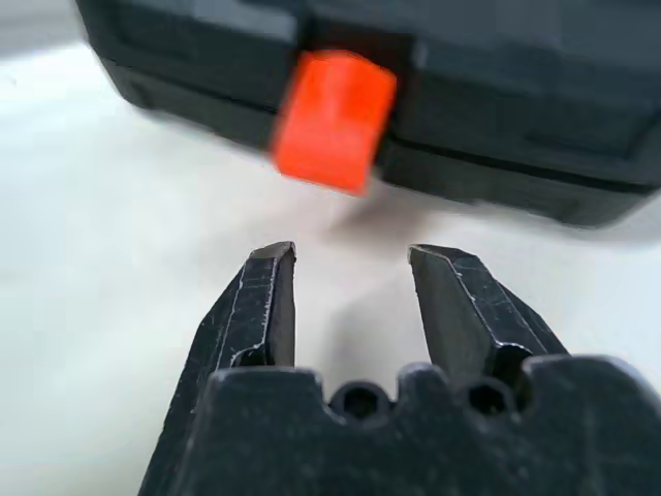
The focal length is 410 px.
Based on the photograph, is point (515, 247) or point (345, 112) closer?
point (345, 112)

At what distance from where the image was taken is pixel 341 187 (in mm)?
121

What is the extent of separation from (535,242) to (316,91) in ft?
0.339

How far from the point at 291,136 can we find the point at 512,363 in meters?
0.084

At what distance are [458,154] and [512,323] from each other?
0.085 m

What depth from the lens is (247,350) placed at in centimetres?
6.3

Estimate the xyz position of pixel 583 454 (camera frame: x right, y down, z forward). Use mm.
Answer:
(31, 25, 48)

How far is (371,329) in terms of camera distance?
0.126 metres

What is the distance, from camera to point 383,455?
49mm

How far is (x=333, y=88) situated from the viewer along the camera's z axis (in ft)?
0.385

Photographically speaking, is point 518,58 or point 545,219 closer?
point 518,58

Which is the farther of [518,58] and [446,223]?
[446,223]

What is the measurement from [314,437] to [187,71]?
142mm

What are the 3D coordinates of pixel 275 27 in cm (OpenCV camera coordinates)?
(-1.6, -6.7, 12.3)

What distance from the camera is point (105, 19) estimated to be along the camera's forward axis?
0.145m

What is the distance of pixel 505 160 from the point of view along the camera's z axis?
0.445 ft

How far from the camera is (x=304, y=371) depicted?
0.060 meters

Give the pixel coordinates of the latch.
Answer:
[334,118]
